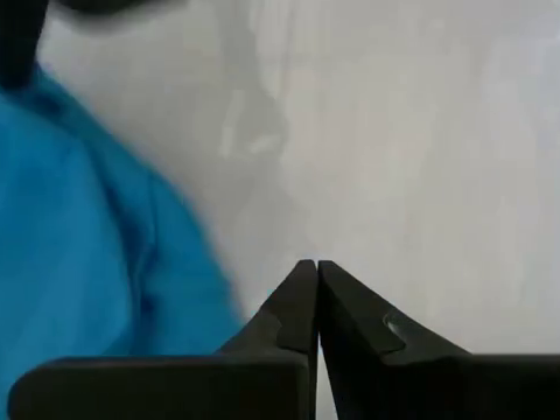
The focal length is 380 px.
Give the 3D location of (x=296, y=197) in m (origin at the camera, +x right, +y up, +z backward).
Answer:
(0.009, 0.007, -0.204)

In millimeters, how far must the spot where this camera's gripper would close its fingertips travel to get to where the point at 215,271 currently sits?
94

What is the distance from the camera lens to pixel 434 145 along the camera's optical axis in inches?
8.14

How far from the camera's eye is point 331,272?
9.5 centimetres

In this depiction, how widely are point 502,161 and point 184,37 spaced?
0.738 ft

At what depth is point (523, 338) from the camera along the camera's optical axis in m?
0.156

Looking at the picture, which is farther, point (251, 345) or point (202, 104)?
point (202, 104)

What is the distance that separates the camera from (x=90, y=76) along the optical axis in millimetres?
272

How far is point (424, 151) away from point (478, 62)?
0.073 meters

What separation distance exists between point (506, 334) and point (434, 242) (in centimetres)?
4.9

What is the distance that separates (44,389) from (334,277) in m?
0.067

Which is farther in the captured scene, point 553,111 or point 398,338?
point 553,111

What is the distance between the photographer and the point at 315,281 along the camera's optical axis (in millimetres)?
89

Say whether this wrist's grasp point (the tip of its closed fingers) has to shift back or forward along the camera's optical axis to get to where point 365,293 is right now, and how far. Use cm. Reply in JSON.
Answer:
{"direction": "back", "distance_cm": 2.7}

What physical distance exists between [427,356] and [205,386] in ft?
0.119

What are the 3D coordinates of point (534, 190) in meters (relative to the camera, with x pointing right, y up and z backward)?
(0.126, 0.009, -0.185)

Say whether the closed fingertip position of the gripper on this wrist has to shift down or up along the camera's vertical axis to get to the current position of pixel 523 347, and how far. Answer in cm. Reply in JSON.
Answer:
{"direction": "down", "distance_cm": 3.7}

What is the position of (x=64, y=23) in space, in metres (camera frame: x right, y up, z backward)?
(-0.168, 0.145, -0.294)

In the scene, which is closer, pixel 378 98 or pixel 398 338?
pixel 398 338

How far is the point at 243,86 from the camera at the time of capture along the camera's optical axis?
0.815ft

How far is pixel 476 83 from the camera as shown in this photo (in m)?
0.220

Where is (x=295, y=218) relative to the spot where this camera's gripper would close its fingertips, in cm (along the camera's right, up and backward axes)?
(-0.2, 1.6, -8.9)

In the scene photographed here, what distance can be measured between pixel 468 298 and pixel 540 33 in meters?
0.175

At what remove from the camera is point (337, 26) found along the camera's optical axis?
26.2 centimetres

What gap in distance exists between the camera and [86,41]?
28.6 cm
